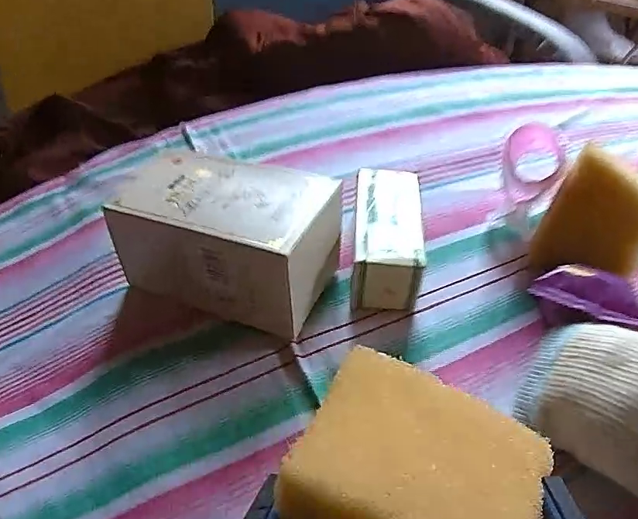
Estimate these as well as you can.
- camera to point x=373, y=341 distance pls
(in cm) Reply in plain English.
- That's 21.2 cm.
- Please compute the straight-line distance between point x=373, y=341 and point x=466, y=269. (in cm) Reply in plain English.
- I get 7.0 cm.
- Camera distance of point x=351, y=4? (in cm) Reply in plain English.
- 83.5 cm from the camera.
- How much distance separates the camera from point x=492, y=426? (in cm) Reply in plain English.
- 11.0 cm or so.
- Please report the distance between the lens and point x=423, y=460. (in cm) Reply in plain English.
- Somewhere near 9.8 cm.
